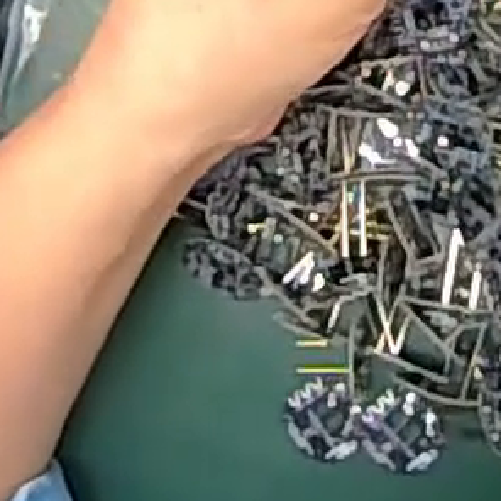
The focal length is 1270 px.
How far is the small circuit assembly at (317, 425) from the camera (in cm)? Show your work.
Edges: (322, 377), (322, 463)
True span ≈ 2.5 cm
Span in pixels = 463 - 377 = 86 px
Depth = focal length × true span / span in pixels = 1270 × 2.5 / 86 = 36.9 cm
